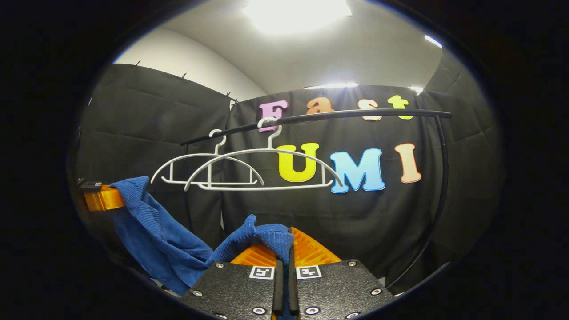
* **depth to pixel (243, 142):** 1222mm
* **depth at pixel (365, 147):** 836mm
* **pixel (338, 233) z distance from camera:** 764mm
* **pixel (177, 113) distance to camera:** 819mm
